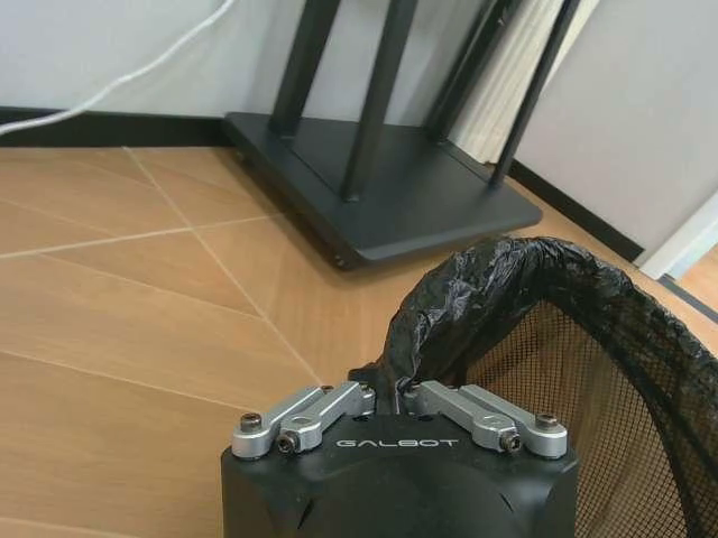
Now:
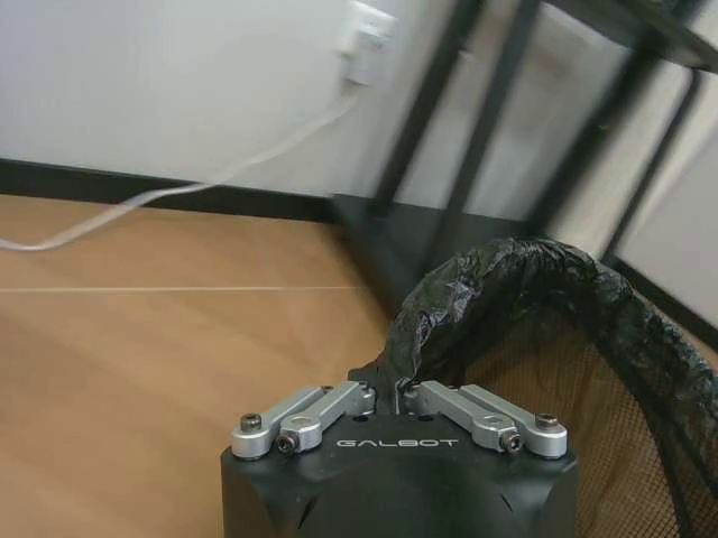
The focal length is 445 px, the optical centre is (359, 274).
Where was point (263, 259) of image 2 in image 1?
[161, 197]
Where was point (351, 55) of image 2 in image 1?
out of view
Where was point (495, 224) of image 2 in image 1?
[399, 132]
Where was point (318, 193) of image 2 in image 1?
[207, 113]
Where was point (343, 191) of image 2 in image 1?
[237, 107]
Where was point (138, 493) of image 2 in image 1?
[88, 493]
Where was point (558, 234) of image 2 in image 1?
[458, 137]
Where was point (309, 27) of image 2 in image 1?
out of view
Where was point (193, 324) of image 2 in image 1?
[97, 287]
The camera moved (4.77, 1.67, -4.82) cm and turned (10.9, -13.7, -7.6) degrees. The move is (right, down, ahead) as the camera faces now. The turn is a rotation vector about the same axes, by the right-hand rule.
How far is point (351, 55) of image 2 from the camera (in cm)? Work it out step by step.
Same point in image 1: out of view, so can't triangulate
Depth ≈ 78.6 cm
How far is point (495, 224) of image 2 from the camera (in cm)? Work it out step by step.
Same point in image 1: (399, 132)
Lens distortion: small
Corrected for the turn = (399, 132) rotated by (-10.9, 13.7, 7.6) degrees = (520, 230)
Disparity in x = 520 - 495 = 25 px
Pixels from centre = 520 - 359 = 161 px
Depth = (focal length × move right - pixels from centre × move ahead) / disparity = (445 × 4.77 - 161 × (-4.82)) / 25 = (2122.65 - (-776.02)) / 25 = 2898.67 / 25 = 115.9 cm
